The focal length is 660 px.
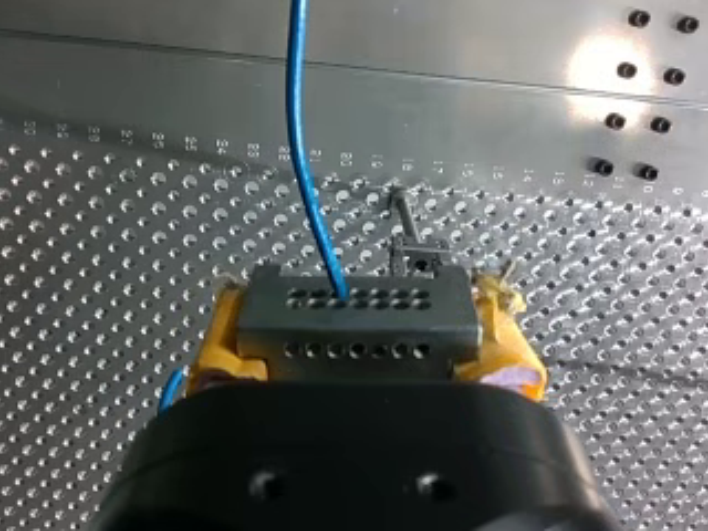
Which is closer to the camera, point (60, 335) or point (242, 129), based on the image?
point (242, 129)

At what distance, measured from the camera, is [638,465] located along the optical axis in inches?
20.48

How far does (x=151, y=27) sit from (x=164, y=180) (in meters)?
0.09

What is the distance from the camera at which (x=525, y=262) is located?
1.520 ft

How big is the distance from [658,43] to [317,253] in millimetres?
253

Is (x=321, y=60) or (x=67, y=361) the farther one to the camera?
(x=67, y=361)

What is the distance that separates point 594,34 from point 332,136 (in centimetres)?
17.3

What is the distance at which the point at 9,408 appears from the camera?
495 mm

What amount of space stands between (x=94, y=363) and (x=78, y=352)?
0.01 meters

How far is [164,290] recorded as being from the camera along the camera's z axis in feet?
1.53

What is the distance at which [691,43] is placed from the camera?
416 mm

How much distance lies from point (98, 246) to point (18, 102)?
0.10 m

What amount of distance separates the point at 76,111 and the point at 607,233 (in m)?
0.36

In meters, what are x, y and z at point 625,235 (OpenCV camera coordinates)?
(0.187, -0.020, 0.459)

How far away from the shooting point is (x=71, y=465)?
0.51 metres

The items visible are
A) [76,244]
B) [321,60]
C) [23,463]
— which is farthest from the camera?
[23,463]

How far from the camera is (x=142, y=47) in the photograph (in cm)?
41.5

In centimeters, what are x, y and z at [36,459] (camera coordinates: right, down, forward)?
(-24.2, 14.8, 51.0)

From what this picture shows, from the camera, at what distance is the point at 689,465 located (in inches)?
20.53

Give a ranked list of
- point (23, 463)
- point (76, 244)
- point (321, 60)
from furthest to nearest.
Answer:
point (23, 463)
point (76, 244)
point (321, 60)

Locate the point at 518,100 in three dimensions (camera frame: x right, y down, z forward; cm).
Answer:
(10.5, -10.5, 42.7)

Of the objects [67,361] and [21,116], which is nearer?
[21,116]

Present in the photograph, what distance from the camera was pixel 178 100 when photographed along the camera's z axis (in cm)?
42.5
